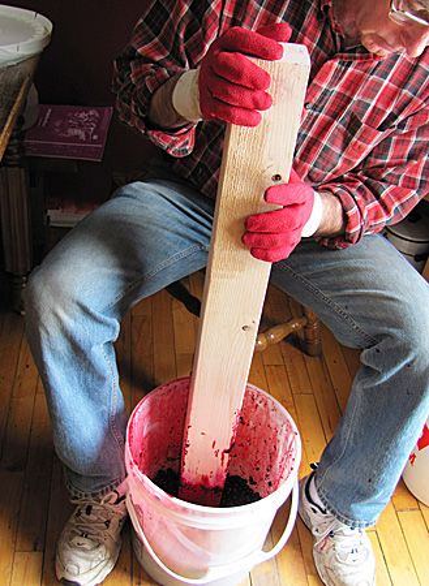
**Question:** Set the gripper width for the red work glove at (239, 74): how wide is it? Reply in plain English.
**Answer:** 0.11 m, roughly.

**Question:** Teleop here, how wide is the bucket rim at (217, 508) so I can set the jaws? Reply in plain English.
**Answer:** Best guess: 0.28 m.

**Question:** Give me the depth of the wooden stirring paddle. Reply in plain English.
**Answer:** Roughly 1.65 m from the viewpoint.

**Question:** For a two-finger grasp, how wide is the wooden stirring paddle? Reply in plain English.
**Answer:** About 0.09 m.

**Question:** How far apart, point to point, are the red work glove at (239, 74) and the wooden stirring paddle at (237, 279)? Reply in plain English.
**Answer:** About 0.32 m.

